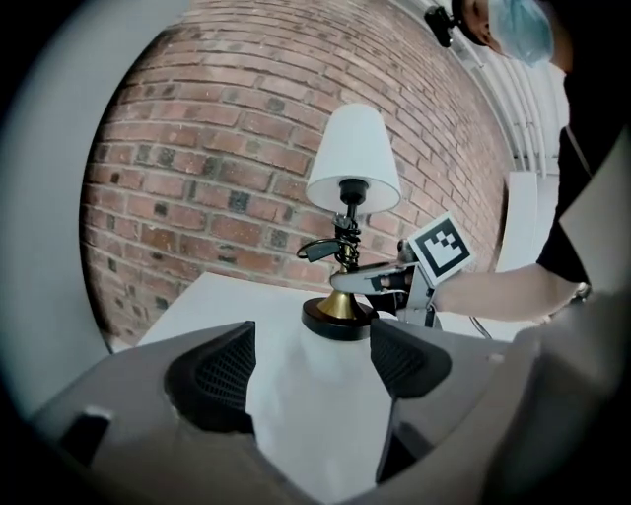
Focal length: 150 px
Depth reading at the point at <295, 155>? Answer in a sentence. It's roughly 29.1 cm from the lens.
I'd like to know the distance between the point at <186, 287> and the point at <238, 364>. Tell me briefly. Just about 35.5 cm.
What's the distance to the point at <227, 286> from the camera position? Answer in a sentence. The depth is 27.3 cm.
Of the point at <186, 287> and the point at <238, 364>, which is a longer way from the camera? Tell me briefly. The point at <186, 287>.
